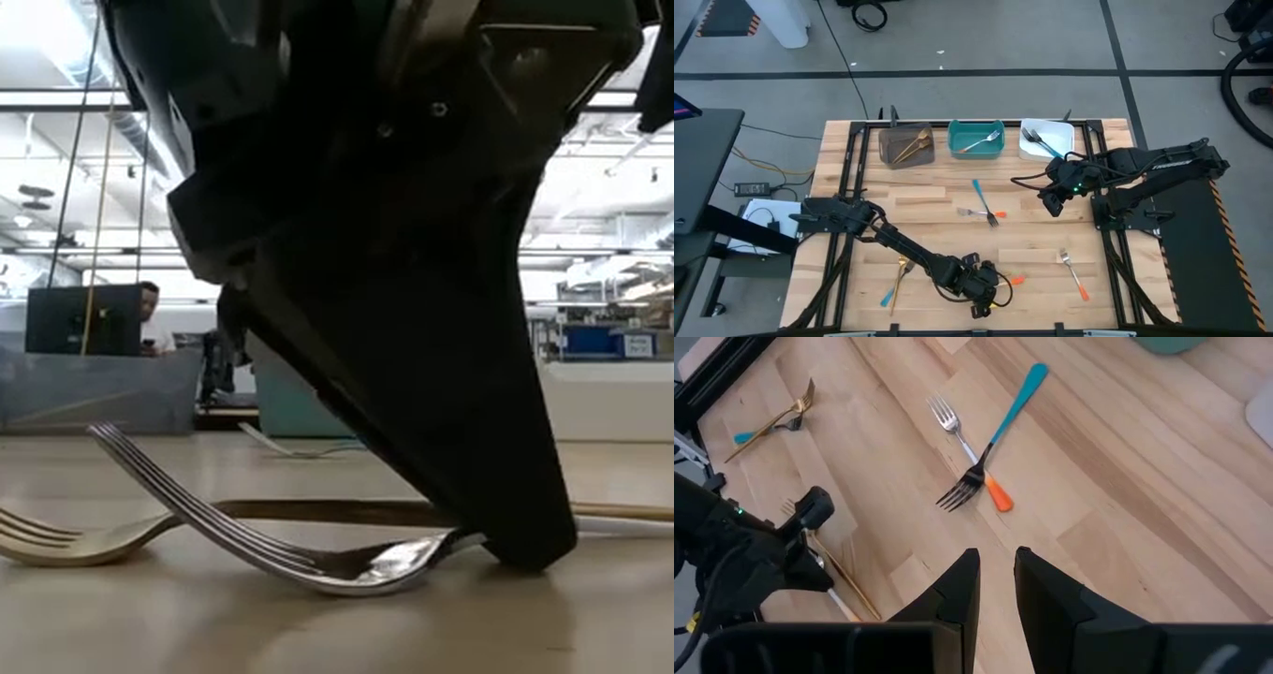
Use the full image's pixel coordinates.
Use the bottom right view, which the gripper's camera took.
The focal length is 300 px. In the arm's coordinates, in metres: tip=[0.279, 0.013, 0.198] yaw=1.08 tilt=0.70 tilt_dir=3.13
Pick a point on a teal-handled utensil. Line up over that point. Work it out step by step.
Teal-handled utensil: pixel (1016, 401)
Spot straight below the gripper: (1058, 574)
Error right in the picture ≈ -0.033 m
Error up in the picture ≈ 0.195 m
Picture right, in the arm's axes = (cos(yaw), sin(yaw)) = (cos(1.08), sin(1.08)) = (0.471, 0.882)
Picture up, in the arm's axes = (-sin(yaw), cos(yaw)) = (-0.882, 0.471)
Move = error right × picture right + error up × picture up = -0.033 × (0.471, 0.882) + 0.195 × (-0.882, 0.471) = (-0.188, 0.063) m
Goal = tip + move = (0.279, 0.013) + (-0.188, 0.063) = (0.091, 0.076) m
Length of the move = √((-0.188)² + 0.063²) = 0.198 m
Lined up before moving (within 0.02 m)? 0.198 ≥ 0.02, so no
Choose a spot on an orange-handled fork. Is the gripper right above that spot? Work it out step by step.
Orange-handled fork: pixel (998, 494)
Spot straight below the gripper: (1058, 574)
Error right in the picture ≈ -0.058 m
Error up in the picture ≈ 0.086 m
Picture right, in the arm's axes = (cos(yaw), sin(yaw)) = (cos(1.08), sin(1.08)) = (0.471, 0.882)
Picture up, in the arm's axes = (-sin(yaw), cos(yaw)) = (-0.882, 0.471)
Move = error right × picture right + error up × picture up = -0.058 × (0.471, 0.882) + 0.086 × (-0.882, 0.471) = (-0.103, -0.011) m
Goal = tip + move = (0.279, 0.013) + (-0.103, -0.011) = (0.176, 0.002) m
Length of the move = √((-0.103)² + (-0.011)²) = 0.104 m
Lined up (within 0.02 m)? 0.104 ≥ 0.02, so no
